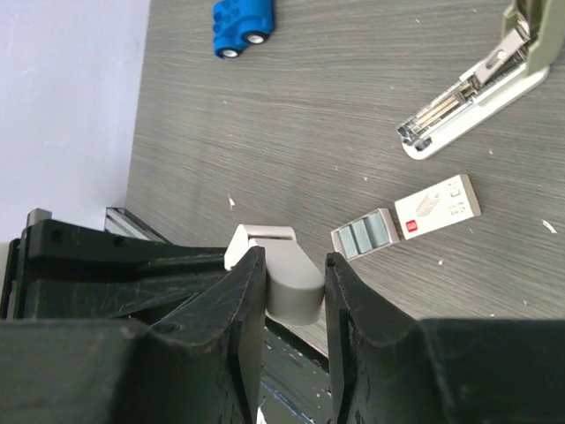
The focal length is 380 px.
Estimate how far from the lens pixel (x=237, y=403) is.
about 3.0in
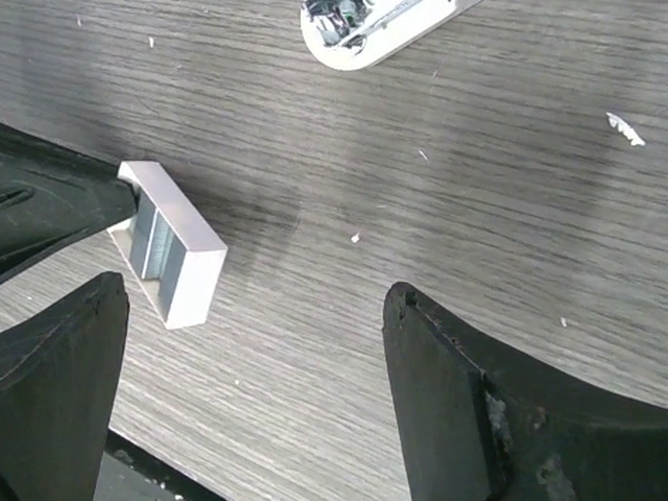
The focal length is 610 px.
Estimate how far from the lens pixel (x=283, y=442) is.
about 8.8in
